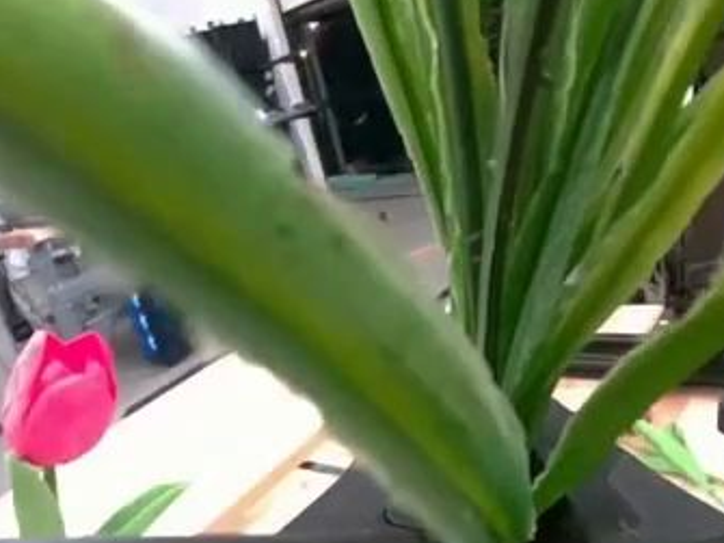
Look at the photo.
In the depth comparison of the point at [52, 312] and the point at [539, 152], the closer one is the point at [539, 152].
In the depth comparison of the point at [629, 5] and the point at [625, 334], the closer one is the point at [629, 5].
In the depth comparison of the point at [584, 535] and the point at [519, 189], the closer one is the point at [584, 535].
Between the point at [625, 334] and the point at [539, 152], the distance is 29.0in.
